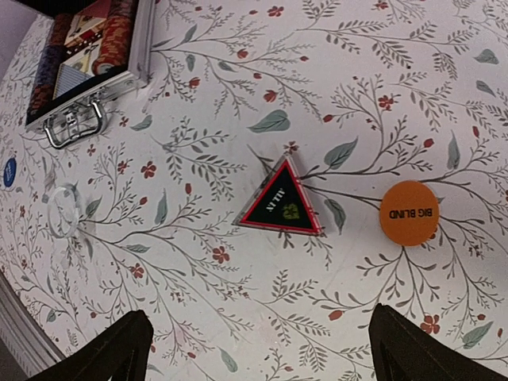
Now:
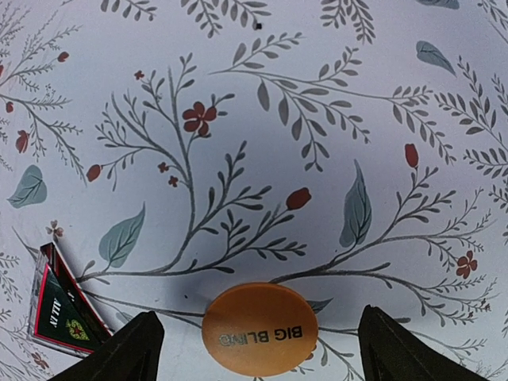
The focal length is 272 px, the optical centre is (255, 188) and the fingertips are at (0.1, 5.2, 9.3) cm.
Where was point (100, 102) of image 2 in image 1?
[333, 85]
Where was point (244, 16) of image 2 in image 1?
[402, 61]
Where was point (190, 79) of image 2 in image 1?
[381, 85]
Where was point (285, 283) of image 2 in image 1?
[424, 183]
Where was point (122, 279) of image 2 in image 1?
[336, 176]
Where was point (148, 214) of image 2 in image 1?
[359, 141]
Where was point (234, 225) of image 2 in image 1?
[401, 151]
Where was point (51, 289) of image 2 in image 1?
[281, 181]
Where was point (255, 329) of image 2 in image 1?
[409, 208]
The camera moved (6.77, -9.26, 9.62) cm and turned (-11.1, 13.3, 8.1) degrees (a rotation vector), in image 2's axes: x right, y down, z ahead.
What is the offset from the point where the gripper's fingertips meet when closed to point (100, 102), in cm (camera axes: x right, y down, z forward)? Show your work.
Same point in image 1: (333, 85)
Lens distortion: too large to triangulate
Depth by eye ≈ 9.8 cm
Right of the camera ≈ -6.6 cm
Down from the camera ≈ -3.6 cm
Offset = (right, down, depth) - fingertips = (-6.6, -3.6, 9.8) - (0.1, 5.2, 9.3) = (-6.7, -8.8, 0.5) cm
Between the fingers? no
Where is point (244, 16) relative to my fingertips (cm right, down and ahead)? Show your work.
Same point in image 1: (402, 61)
Lens distortion: too large to triangulate
Depth by eye ≈ 9.4 cm
Right of the camera ≈ -0.4 cm
Down from the camera ≈ -7.0 cm
Offset = (right, down, depth) - fingertips = (-0.4, -7.0, 9.4) - (0.1, 5.2, 9.3) = (-0.5, -12.2, 0.1) cm
Between the fingers? no
